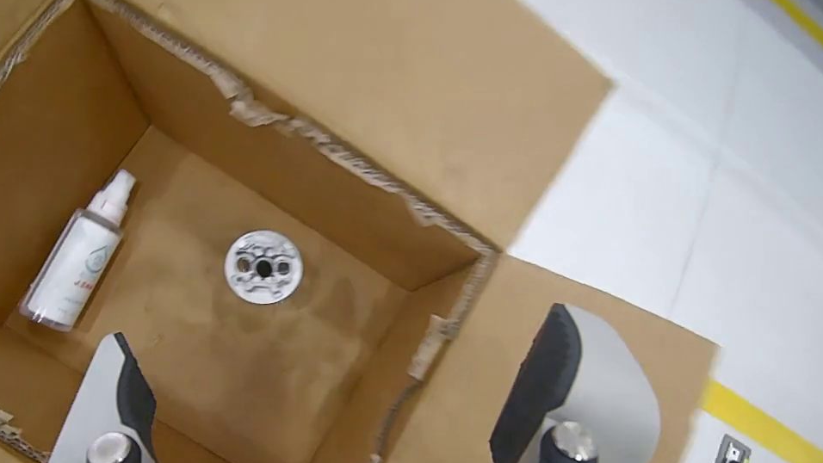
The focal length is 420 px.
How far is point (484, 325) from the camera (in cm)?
23.3
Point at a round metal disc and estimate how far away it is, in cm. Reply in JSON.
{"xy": [264, 267], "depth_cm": 33.3}
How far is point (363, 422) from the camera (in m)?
0.282
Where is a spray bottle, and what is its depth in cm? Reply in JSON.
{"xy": [75, 256], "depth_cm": 32.0}
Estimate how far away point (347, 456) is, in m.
0.273
